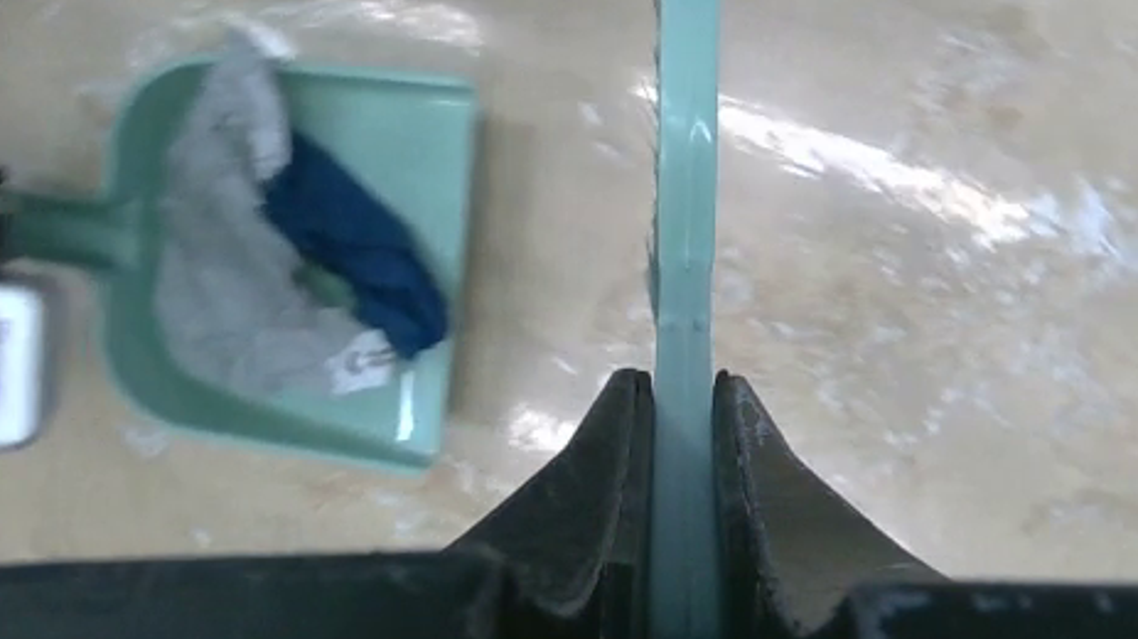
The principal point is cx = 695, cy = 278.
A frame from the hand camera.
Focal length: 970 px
What are the coordinates, in mm, of the green dustpan in a camera-centered frame with axes x right, y up, z backward? [-115, 58, -375]
Along the camera axes (x right, y up, z backward), how far is the dark blue scrap from the camera in each direction? Give signed values in mm. [-141, 25, -366]
